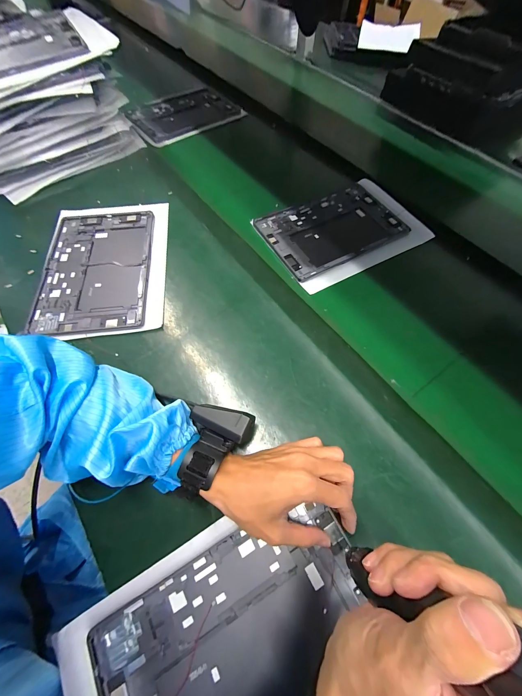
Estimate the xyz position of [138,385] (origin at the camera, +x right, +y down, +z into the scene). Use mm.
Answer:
(-146, 48, 299)

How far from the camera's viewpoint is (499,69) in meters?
0.544

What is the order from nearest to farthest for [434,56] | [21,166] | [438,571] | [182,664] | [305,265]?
[438,571]
[182,664]
[305,265]
[21,166]
[434,56]

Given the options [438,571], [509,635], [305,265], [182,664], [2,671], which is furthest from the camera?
[305,265]

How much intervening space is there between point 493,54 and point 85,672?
1.161m

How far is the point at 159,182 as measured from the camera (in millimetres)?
535

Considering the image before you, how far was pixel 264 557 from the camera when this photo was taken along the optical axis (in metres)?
0.247

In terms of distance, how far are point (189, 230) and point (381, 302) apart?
358mm

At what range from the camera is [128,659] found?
0.705 feet

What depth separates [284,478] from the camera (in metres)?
0.224

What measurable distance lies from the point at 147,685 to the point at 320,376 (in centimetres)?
34.0

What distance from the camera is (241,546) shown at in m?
0.251

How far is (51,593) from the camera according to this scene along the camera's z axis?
301 millimetres

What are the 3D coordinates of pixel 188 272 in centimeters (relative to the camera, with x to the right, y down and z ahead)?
(-11.7, -12.0, 41.3)

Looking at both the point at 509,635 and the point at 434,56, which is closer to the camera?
the point at 509,635

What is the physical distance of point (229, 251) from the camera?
0.433 meters

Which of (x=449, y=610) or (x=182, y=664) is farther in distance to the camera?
(x=182, y=664)

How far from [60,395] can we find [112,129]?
583 mm

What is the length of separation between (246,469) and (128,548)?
0.159m

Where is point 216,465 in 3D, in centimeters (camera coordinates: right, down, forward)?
(-4.3, 11.7, 24.0)

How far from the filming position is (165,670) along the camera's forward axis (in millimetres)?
210

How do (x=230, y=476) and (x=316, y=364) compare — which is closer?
(x=230, y=476)

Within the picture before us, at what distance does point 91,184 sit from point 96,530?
633 millimetres
